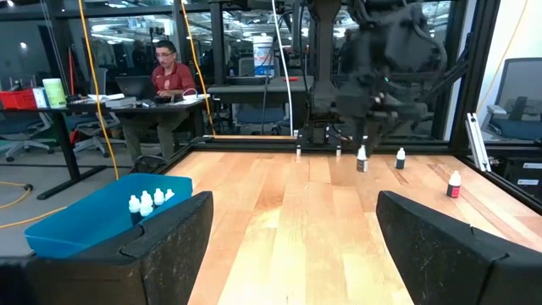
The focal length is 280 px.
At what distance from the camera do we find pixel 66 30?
10.537ft

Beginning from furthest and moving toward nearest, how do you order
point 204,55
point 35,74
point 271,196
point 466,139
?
1. point 35,74
2. point 204,55
3. point 466,139
4. point 271,196

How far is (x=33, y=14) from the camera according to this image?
318.1 centimetres

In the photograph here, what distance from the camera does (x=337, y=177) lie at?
0.599 metres

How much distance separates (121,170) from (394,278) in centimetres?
296.9

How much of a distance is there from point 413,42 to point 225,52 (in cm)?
95.1

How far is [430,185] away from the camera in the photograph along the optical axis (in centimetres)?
55.2

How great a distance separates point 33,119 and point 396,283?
417.9 cm

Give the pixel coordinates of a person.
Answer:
(165, 76)

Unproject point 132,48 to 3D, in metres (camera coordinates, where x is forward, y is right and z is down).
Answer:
(3.255, -1.688, -1.277)

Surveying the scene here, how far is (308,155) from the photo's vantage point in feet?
2.416

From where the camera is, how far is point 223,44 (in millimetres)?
1135

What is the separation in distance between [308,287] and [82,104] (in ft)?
7.543

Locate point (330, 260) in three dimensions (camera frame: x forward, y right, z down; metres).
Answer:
(0.351, 0.073, 0.135)

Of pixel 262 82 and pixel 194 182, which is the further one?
pixel 262 82

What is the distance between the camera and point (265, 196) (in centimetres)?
52.0

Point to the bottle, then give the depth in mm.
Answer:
(361, 158), 497 mm

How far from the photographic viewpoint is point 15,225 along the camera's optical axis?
1.892 meters

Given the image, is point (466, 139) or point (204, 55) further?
point (204, 55)
